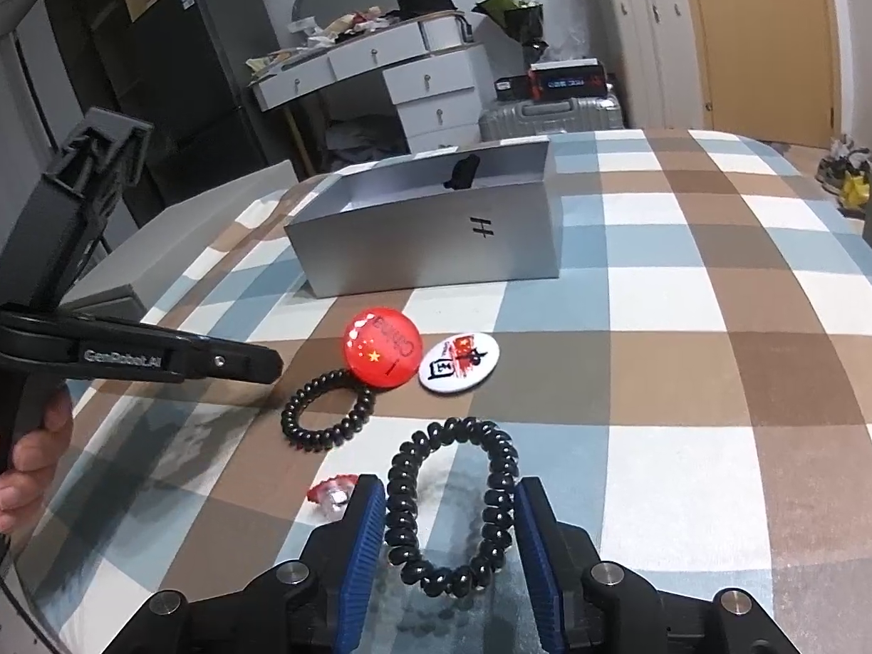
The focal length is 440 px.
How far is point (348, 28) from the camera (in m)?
1.346
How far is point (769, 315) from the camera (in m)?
0.192
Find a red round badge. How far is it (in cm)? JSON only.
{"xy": [380, 338], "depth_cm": 22.4}
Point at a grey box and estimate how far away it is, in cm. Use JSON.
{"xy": [385, 226], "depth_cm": 26.3}
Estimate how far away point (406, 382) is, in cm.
22.6
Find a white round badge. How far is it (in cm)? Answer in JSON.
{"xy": [456, 364], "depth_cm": 21.6}
